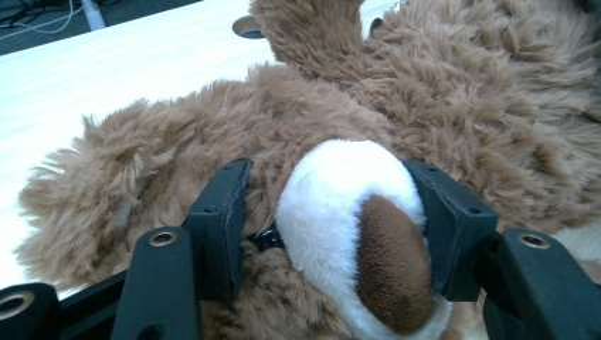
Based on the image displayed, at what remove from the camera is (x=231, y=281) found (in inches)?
3.02

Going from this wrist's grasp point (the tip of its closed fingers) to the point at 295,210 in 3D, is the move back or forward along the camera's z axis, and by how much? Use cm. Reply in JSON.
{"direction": "back", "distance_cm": 2.5}

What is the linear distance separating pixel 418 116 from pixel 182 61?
0.227m

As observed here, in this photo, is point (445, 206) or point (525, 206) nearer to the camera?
point (445, 206)

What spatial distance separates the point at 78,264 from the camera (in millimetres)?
91

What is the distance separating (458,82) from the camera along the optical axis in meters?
0.142

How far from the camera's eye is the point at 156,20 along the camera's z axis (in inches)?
12.72

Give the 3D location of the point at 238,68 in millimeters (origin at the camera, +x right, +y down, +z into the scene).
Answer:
(-55, -90, 272)

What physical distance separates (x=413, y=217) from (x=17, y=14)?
2.208 m

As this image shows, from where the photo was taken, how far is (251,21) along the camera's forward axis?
32.7 cm

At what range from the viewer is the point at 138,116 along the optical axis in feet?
0.368

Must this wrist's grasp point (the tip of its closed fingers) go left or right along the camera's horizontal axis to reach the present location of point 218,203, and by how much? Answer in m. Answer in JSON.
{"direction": "left", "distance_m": 0.030}

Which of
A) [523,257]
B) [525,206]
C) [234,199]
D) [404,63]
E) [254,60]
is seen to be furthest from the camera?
[254,60]

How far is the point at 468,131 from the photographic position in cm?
12.3

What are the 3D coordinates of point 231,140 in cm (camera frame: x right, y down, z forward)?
(-2.6, -1.1, 11.7)

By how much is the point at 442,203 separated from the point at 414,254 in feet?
0.050

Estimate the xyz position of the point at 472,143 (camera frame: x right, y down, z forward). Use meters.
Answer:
(0.067, -0.010, 0.119)

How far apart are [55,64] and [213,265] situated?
0.998ft

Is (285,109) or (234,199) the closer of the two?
(234,199)

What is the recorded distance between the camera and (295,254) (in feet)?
0.284

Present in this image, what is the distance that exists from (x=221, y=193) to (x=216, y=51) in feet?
0.803

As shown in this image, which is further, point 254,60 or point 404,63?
point 254,60

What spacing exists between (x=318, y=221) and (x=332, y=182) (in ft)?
0.039

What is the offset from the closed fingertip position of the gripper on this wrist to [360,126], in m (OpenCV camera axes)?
(0.015, -0.025, 0.011)

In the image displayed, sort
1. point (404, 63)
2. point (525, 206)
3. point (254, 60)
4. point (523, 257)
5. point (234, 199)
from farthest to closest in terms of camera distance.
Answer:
point (254, 60), point (404, 63), point (525, 206), point (234, 199), point (523, 257)

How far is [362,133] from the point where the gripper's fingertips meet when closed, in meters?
0.027

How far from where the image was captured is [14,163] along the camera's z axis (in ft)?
0.669
